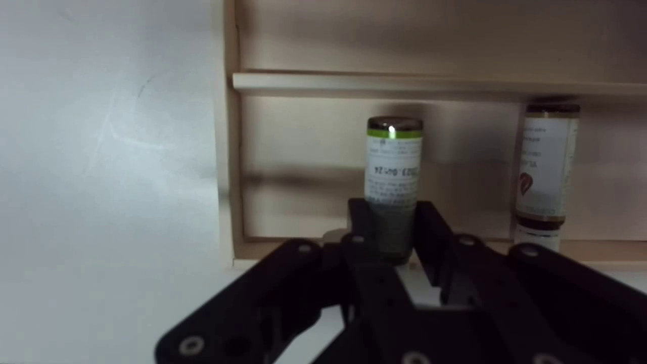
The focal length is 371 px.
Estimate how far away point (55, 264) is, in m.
0.205
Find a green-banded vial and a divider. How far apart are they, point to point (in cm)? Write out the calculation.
Green-banded vial: at (393, 156), depth ≈ 15.3 cm
Divider: at (404, 87), depth ≈ 18.3 cm
Offset in the image plane ≈ 3.8 cm
Depth offset = 18.3 − 15.3 = 3.0 cm
Total distance = √(offset in the image plane² + depth offset²) = √(3.8² + 3.0²) = 4.8 cm
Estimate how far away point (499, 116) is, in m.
0.200
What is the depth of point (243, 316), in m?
0.089
